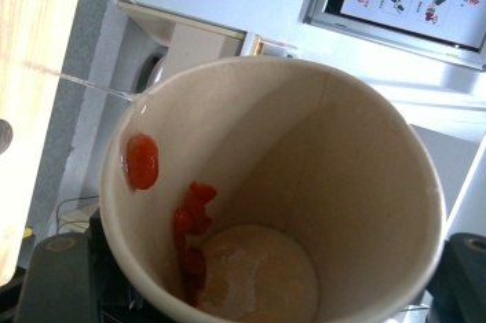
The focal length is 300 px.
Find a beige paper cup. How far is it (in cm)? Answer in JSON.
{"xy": [273, 128], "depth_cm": 13.1}
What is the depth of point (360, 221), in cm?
10.3
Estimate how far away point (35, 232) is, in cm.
142.2
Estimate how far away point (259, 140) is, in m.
0.14
